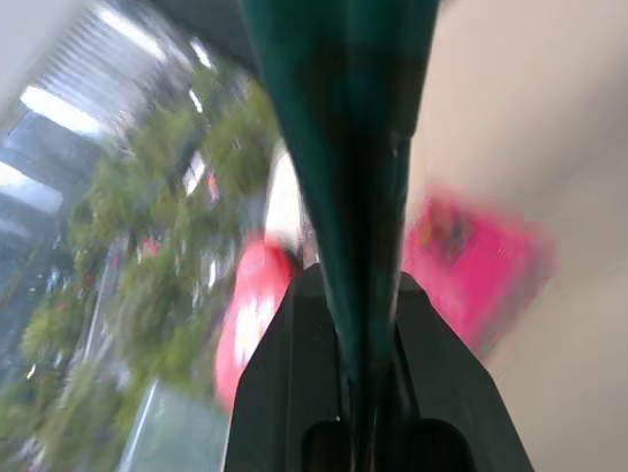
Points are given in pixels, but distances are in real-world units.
How distant is point (477,241) from point (309,357)?
Around 312 mm.
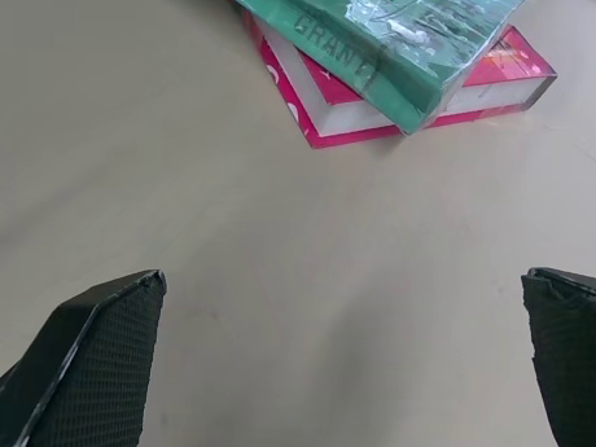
How distant is point (248,7) from point (390,237)?
Around 116 mm.
